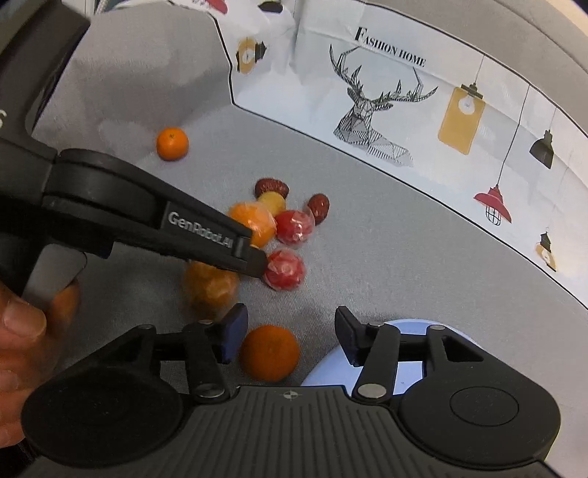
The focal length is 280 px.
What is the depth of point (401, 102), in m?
0.377
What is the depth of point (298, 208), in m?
0.270
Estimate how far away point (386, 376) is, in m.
0.063
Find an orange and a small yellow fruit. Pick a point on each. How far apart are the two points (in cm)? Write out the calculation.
Orange: at (172, 140), depth ≈ 26.6 cm
Small yellow fruit: at (272, 199), depth ≈ 24.1 cm
Offset in the image plane ≈ 13.5 cm
Depth offset = 26.6 − 24.1 = 2.5 cm
Distance = √(offset in the image plane² + depth offset²) = √(13.5² + 2.5²) = 13.7 cm
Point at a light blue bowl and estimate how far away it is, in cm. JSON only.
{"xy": [333, 370], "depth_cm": 15.4}
